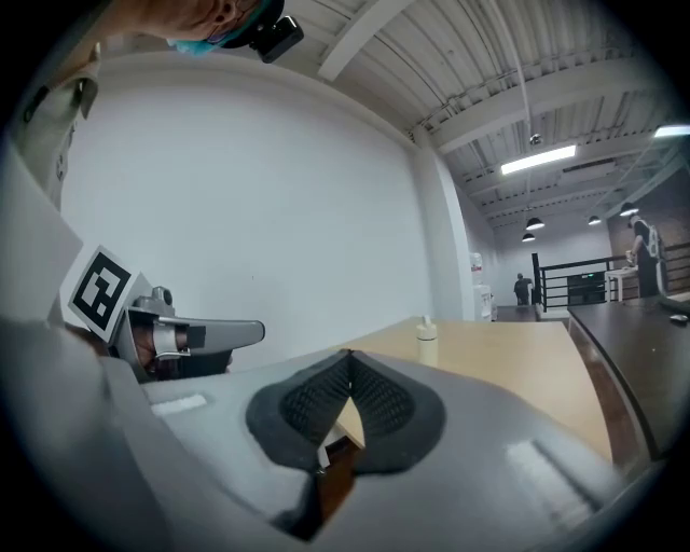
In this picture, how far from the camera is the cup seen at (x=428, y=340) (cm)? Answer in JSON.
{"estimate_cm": 40.6}
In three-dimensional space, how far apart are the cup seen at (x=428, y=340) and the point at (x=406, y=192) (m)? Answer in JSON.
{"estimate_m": 1.404}
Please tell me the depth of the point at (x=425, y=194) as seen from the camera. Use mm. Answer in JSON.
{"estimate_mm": 1557}
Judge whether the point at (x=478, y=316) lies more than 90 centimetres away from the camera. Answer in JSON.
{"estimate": true}
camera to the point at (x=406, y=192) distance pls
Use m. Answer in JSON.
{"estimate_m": 1.399}
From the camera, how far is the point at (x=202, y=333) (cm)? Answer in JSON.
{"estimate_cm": 11.7}
